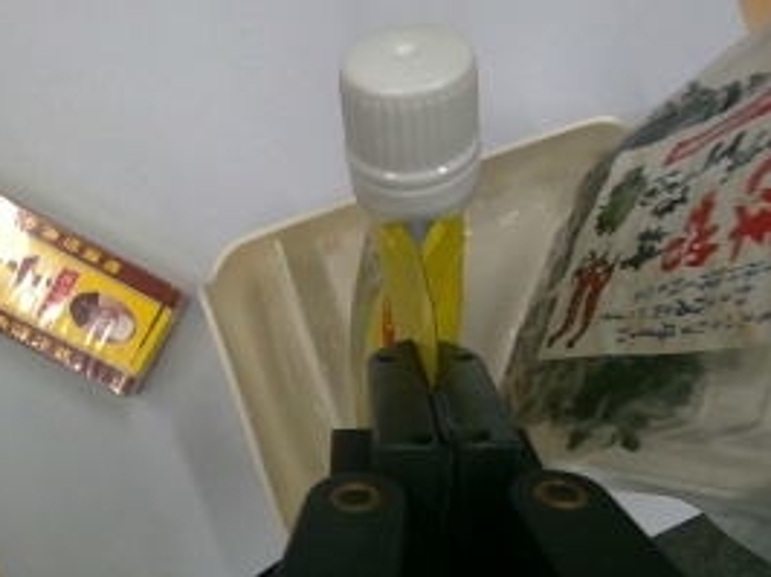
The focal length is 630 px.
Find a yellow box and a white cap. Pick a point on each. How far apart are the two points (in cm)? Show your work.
Yellow box: at (4, 265), depth: about 29.7 cm
White cap: at (407, 79), depth: about 8.6 cm
Offset across the image: about 17.7 cm
Depth offset = 29.7 - 8.6 = 21.1 cm
Total distance = sqrt(offset across the image^2 + depth offset^2) = sqrt(17.7^2 + 21.1^2) = 27.5 cm
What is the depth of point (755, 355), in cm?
15.8
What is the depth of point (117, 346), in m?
0.303
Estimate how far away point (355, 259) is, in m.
0.340
